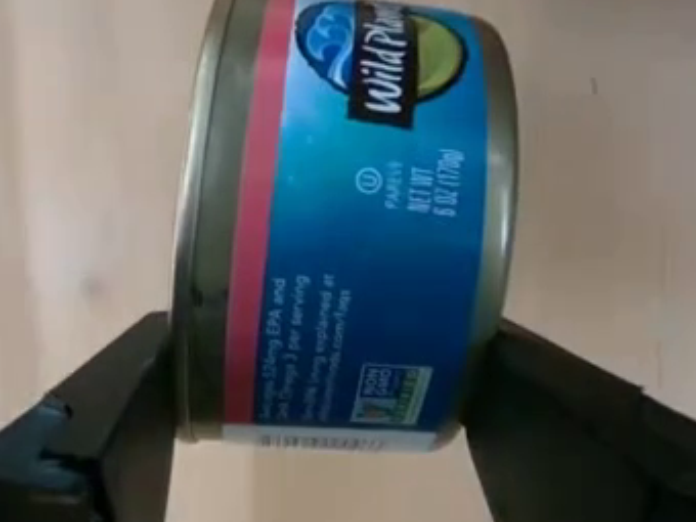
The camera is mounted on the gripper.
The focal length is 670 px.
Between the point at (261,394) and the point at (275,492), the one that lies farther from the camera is the point at (275,492).
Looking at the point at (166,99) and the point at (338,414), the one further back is the point at (166,99).
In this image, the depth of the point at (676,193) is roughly 7.3 in.
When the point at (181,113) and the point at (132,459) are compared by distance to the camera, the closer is the point at (132,459).
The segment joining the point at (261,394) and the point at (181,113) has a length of 6.1 in.
